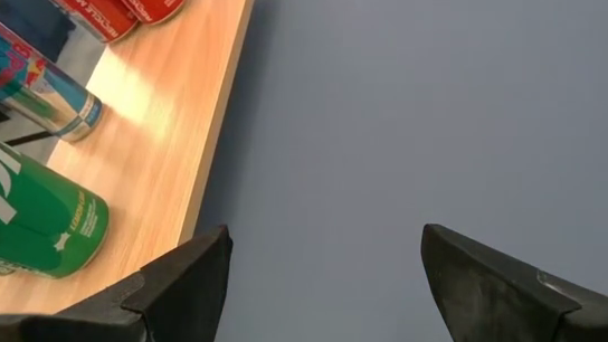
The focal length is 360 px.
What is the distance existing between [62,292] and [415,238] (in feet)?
0.771

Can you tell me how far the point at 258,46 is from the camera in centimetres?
38.3

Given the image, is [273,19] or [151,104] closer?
[151,104]

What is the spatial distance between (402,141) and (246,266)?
13.9cm

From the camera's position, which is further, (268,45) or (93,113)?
(268,45)

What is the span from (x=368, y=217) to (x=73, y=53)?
10.948 ft

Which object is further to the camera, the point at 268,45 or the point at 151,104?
the point at 268,45

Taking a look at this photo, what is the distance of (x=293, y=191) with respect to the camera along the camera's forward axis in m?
0.268

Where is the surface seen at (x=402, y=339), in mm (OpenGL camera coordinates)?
(51, -88, -188)

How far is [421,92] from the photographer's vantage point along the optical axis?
270 millimetres

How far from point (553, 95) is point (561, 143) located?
0.118ft

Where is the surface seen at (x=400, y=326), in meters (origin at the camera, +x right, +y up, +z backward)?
(0.051, -0.083, -0.191)

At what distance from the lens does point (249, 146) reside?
0.310 metres

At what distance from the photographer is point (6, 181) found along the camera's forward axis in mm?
194

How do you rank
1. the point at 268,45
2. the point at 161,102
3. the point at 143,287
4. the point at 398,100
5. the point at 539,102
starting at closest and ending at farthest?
the point at 143,287, the point at 539,102, the point at 398,100, the point at 161,102, the point at 268,45

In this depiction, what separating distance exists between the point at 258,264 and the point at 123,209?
4.24 inches

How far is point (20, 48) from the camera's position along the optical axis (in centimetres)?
27.7

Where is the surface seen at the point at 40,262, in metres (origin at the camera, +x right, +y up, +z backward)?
(-0.167, -0.058, -0.221)

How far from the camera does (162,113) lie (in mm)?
304

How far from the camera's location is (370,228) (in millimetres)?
229

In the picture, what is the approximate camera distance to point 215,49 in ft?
1.057

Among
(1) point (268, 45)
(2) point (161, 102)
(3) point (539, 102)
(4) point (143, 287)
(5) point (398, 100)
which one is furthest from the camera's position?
(1) point (268, 45)

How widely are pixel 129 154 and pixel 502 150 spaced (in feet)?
0.896
